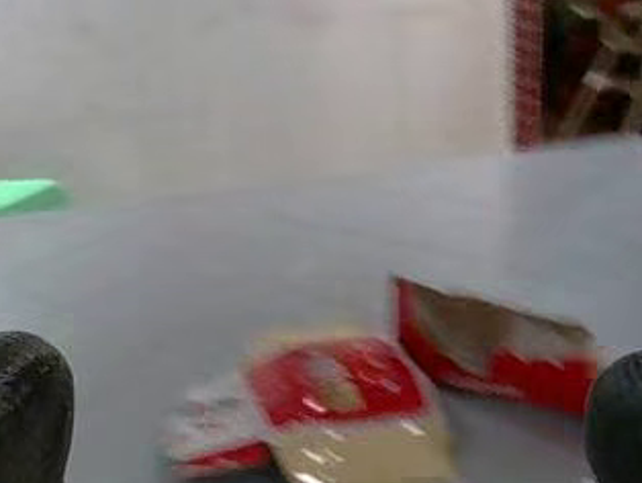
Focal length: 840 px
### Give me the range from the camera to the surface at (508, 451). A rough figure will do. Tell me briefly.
14 inches from the camera.

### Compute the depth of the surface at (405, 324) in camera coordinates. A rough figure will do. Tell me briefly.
Roughly 16 inches from the viewpoint.

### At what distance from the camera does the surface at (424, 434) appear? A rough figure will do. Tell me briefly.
Looks like 14 inches.

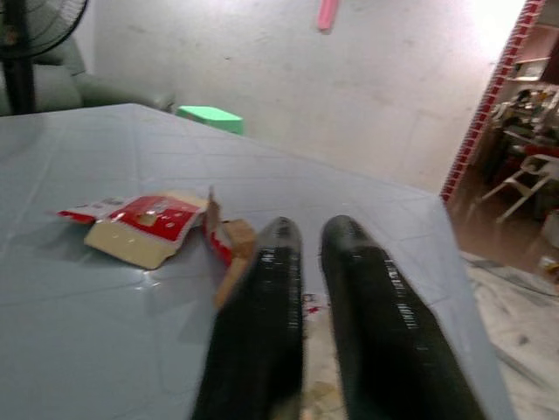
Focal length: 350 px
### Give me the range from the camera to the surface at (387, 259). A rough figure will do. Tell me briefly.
3 inches from the camera.

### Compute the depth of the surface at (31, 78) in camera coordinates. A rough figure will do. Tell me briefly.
Roughly 34 inches from the viewpoint.

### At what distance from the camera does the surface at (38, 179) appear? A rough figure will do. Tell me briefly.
Looks like 17 inches.

